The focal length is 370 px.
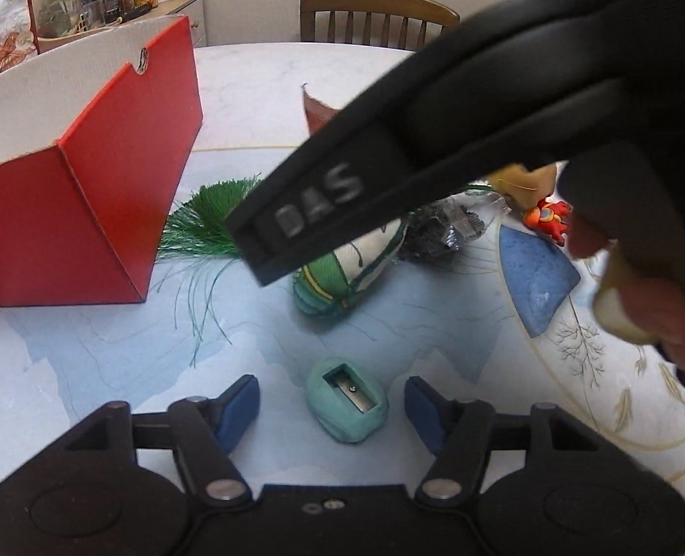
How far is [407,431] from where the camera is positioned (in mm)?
159

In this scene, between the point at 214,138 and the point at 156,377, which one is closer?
the point at 156,377

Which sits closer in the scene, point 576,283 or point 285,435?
point 285,435

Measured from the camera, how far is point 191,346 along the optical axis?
0.575 feet

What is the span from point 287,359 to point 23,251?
15.5cm

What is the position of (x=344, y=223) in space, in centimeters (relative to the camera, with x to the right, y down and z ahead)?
(0.0, -0.9, 6.3)

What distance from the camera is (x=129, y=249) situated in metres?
0.17

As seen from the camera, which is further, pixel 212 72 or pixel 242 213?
pixel 212 72

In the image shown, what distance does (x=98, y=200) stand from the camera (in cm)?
13.5

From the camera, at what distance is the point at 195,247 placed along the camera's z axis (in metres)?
0.22

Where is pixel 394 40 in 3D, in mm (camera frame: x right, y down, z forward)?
(162, -733, 951)

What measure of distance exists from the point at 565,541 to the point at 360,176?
68 millimetres

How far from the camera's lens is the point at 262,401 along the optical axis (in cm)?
16.2

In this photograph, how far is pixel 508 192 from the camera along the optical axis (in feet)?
0.81

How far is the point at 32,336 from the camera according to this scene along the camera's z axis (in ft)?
0.54

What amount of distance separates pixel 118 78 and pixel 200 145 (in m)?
0.15

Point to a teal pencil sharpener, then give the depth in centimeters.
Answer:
(347, 405), 14.6 centimeters

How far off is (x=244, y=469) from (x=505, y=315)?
166 mm
